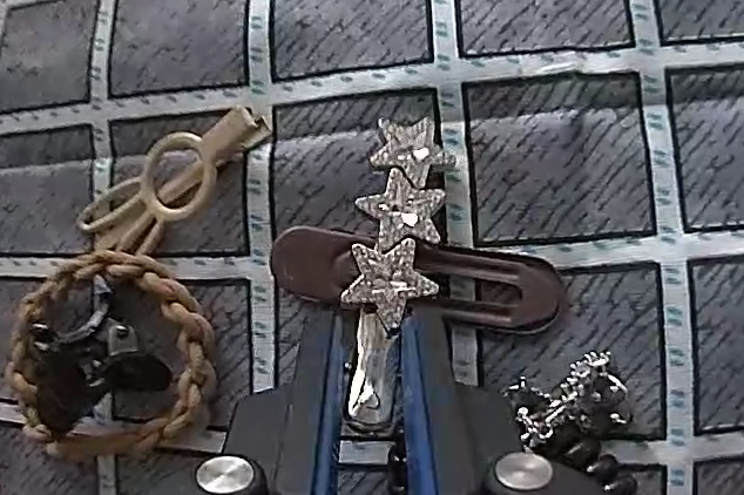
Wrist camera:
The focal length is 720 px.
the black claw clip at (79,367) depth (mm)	146
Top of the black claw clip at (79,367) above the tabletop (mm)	19
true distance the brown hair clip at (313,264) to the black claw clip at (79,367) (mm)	58
